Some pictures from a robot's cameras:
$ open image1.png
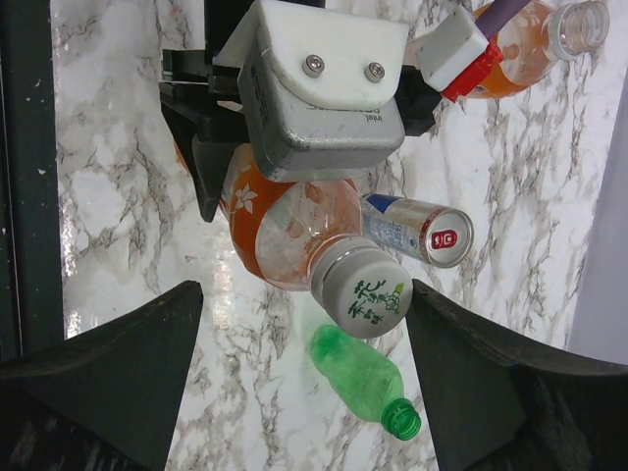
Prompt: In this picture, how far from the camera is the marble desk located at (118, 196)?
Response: about 34.3 cm

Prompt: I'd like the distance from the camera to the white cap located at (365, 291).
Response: about 12.9 cm

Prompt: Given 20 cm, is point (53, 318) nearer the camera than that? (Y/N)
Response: N

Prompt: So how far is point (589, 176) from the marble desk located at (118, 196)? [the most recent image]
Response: about 62.7 cm

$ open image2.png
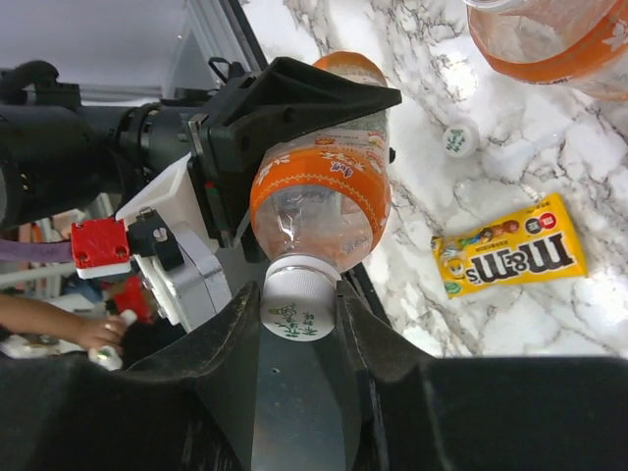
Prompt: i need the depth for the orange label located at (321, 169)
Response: about 16.7 cm

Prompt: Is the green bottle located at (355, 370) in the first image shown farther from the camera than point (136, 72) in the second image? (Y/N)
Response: N

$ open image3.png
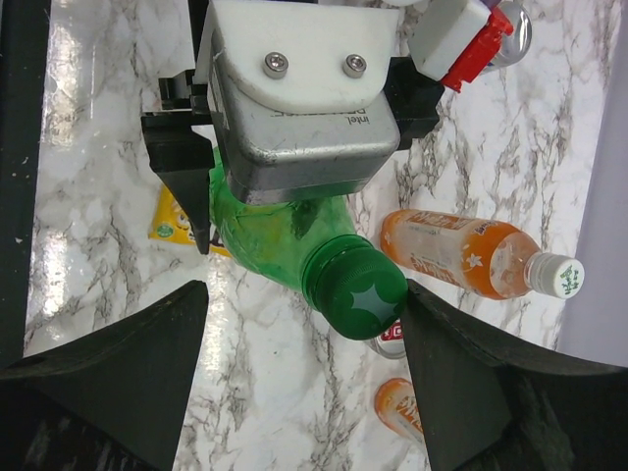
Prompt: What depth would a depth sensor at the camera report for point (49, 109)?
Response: about 33.4 cm

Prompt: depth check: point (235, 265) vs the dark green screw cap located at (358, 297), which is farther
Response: point (235, 265)

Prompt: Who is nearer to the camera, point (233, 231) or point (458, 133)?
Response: point (233, 231)

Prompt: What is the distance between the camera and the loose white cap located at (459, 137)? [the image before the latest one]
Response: about 33.8 cm

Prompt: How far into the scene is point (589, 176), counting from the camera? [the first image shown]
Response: about 56.6 cm

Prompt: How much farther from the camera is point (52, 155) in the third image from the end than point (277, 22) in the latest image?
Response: 23.5 cm

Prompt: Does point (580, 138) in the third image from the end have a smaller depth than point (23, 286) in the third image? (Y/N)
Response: N

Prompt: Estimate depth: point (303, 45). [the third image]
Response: about 8.9 cm

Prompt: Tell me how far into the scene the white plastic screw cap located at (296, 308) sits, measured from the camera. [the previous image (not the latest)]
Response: about 13.3 cm

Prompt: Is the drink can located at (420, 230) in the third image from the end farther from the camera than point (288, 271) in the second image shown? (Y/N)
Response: Y

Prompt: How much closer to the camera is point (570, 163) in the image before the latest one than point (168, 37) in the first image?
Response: 4.6 cm

